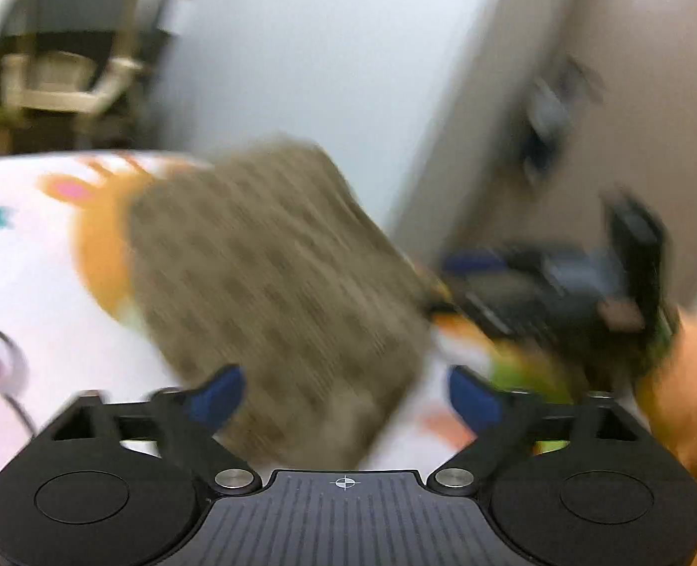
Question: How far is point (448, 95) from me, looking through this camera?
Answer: Roughly 67.8cm from the viewpoint.

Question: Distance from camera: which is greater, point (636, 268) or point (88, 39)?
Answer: It would be point (88, 39).

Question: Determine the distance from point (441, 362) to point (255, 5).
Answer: Estimated: 113.8cm.

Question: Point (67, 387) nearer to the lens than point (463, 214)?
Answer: Yep.

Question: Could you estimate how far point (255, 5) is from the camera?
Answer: Its depth is about 88.6cm.

